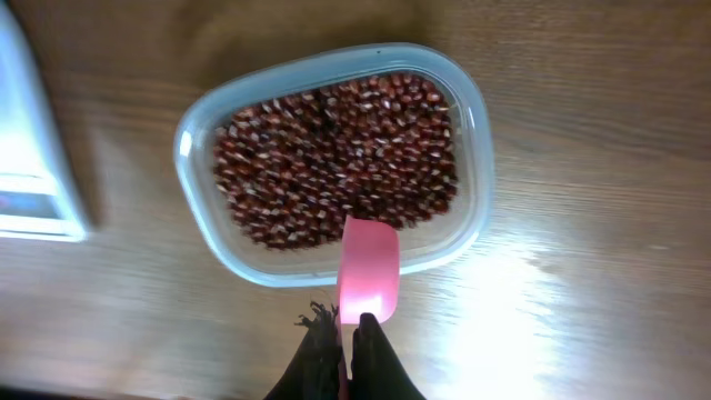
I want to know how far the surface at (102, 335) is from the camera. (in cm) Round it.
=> 36
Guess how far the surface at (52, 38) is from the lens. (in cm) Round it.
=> 25
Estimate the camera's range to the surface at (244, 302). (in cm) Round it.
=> 32
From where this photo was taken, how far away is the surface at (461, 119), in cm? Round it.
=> 18
